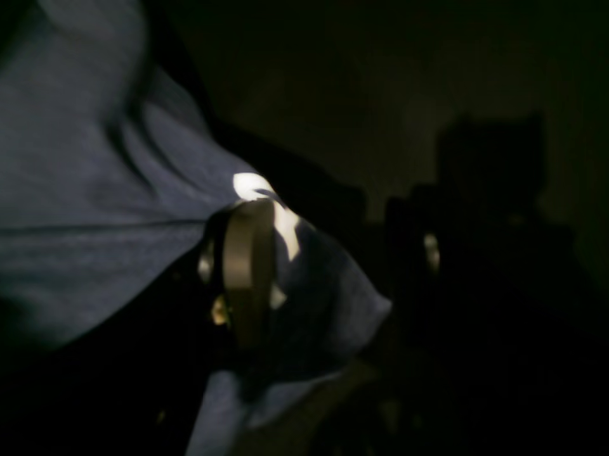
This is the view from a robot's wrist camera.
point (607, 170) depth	0.142 meters.
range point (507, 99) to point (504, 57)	0.020 meters.
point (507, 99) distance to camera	0.154 meters.
